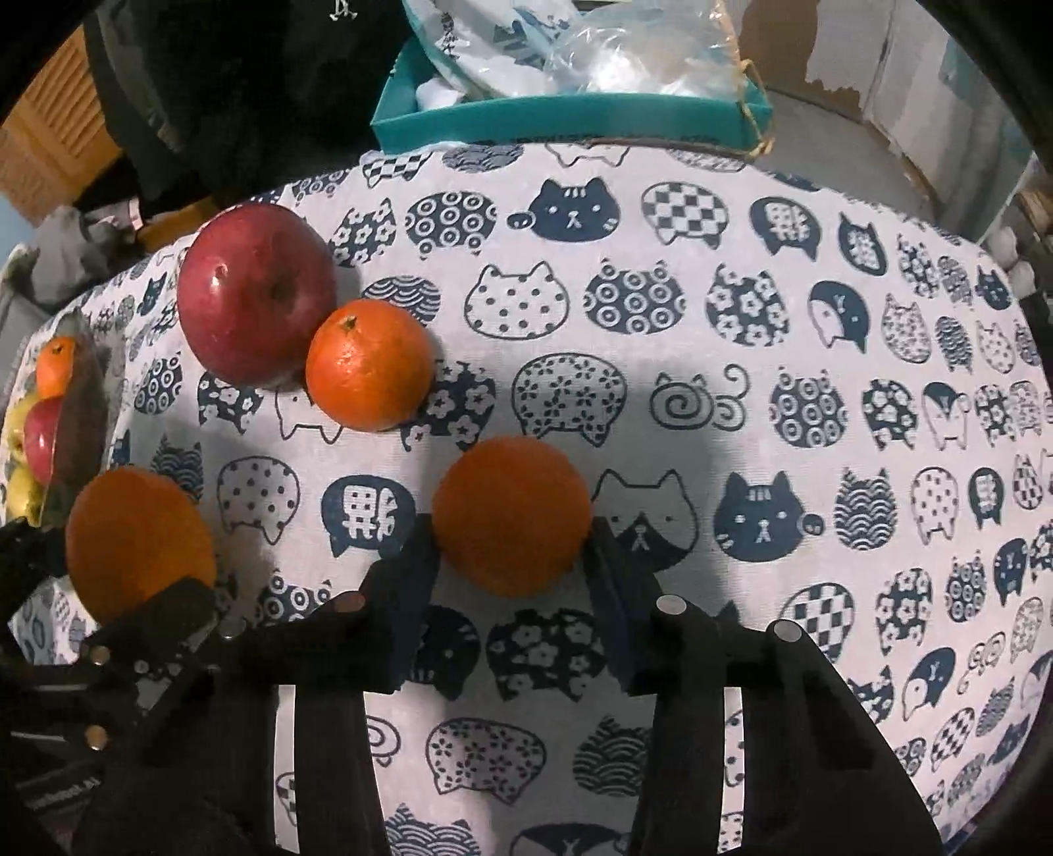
<question>Farther one, the teal box or the red apple near (257, 274)?</question>
<answer>the teal box</answer>
<question>Is the width of the larger orange near (510, 509) above 3 inches?</question>
<answer>no</answer>
<question>Measure the straight-line distance from the teal box near (400, 126) to the larger orange near (510, 509).</question>
<answer>12.5 inches</answer>
